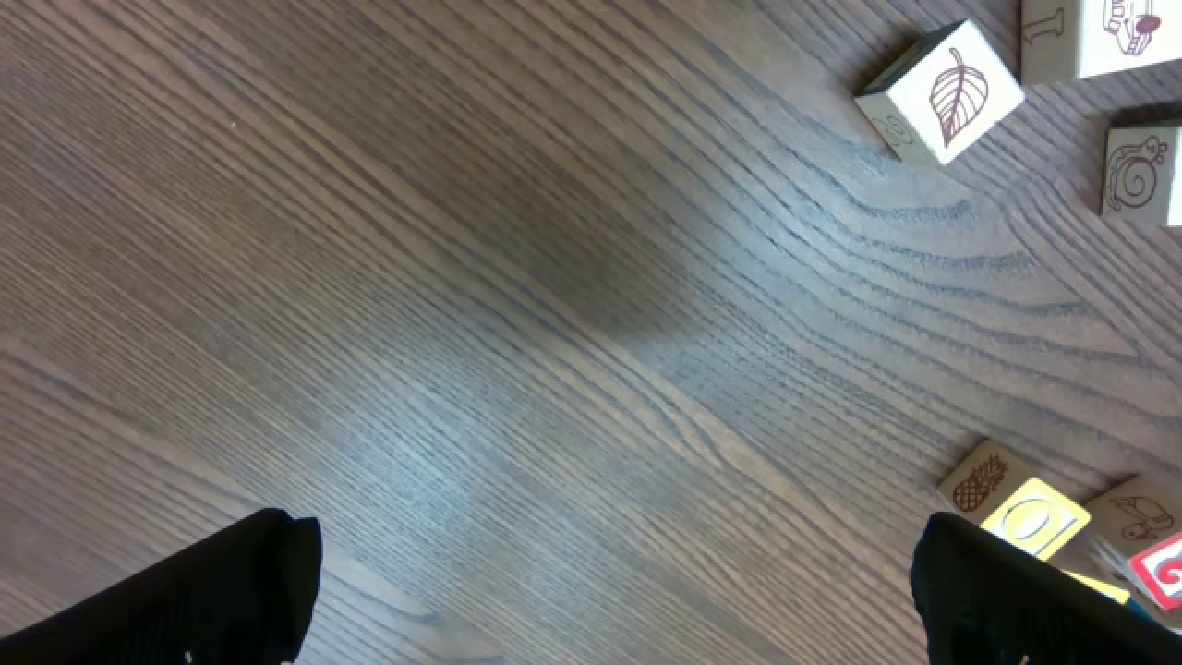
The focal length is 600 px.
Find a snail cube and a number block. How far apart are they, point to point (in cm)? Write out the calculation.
Snail cube: pixel (1142, 183), depth ≈ 19.2 cm
Number block: pixel (1003, 499), depth ≈ 21.7 cm
Difference in the image plane ≈ 11.2 cm
Depth difference = 21.7 − 19.2 = 2.5 cm
Straight-line distance = √(difference in the image plane² + depth difference²) = √(11.2² + 2.5²) = 11.5 cm
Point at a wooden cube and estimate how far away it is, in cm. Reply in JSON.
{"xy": [942, 95], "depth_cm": 17.7}
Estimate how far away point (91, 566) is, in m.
0.29
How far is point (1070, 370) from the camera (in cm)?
23.1
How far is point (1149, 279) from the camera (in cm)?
21.9
